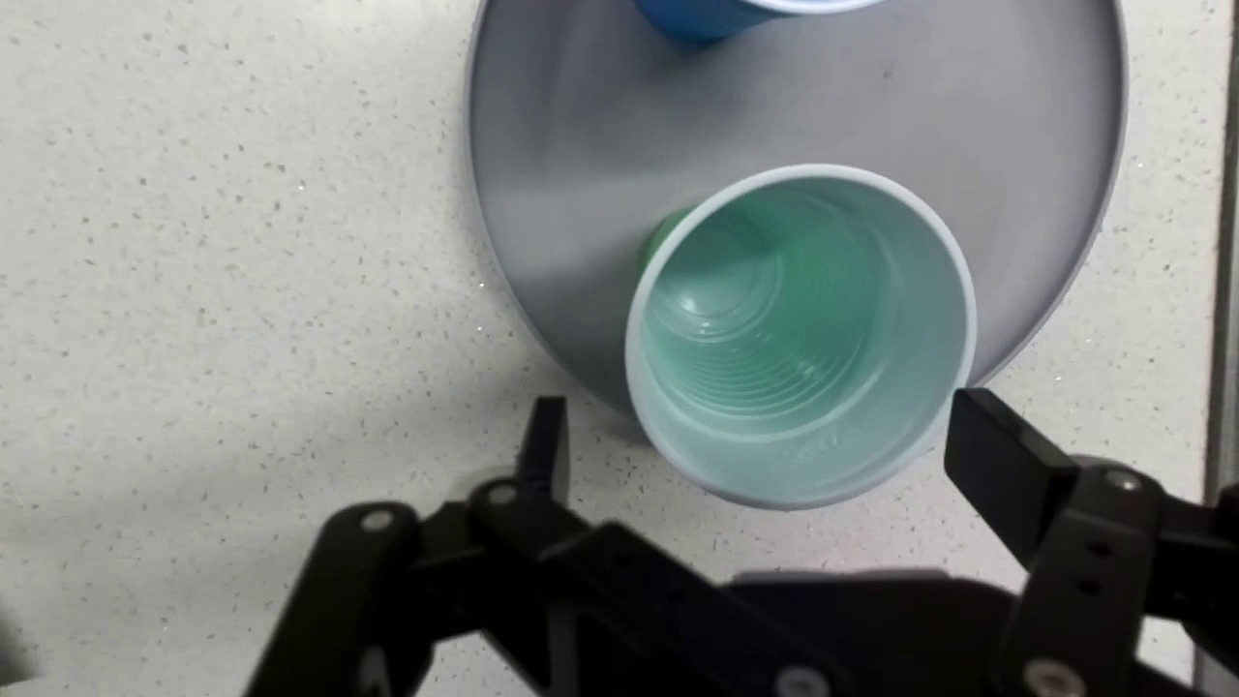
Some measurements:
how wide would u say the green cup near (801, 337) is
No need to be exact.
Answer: Roughly 92 mm
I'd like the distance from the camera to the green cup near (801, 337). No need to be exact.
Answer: Roughly 266 mm
